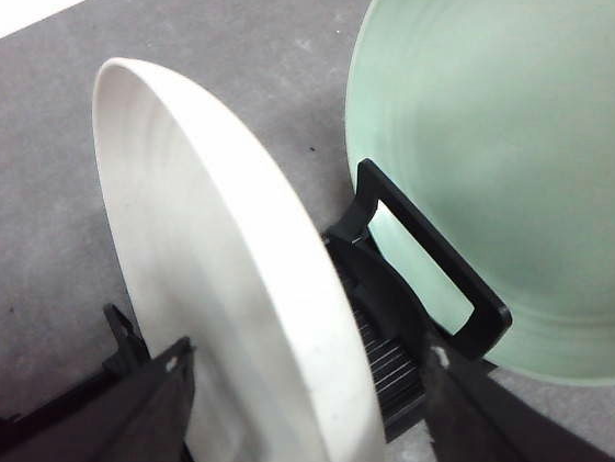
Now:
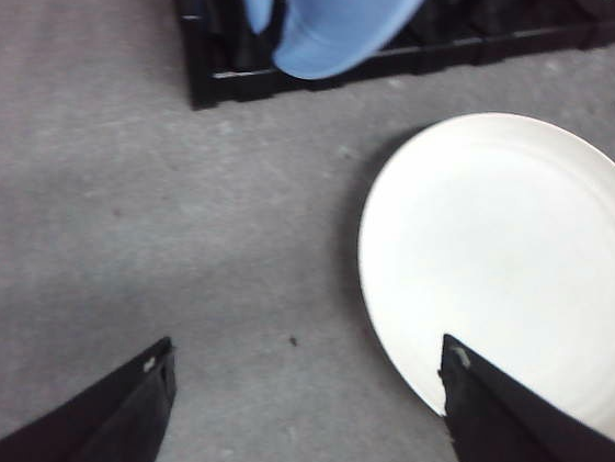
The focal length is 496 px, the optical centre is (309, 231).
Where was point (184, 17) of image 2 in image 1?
out of view
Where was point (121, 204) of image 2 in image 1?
out of view
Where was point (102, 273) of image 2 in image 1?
out of view
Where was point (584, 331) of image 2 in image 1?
out of view
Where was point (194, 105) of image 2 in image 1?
out of view
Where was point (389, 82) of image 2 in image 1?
out of view
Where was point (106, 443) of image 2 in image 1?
on the gripper
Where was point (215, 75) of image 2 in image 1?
out of view
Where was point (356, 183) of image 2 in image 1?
out of view
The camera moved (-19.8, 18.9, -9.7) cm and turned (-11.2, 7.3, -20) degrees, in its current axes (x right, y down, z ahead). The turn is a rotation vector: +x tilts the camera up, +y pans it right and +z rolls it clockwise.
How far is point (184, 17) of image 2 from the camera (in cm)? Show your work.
In image 1: out of view, so can't triangulate
Estimated depth: about 24.7 cm
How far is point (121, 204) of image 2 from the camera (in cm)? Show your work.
In image 1: out of view, so can't triangulate
Estimated depth: about 29.2 cm
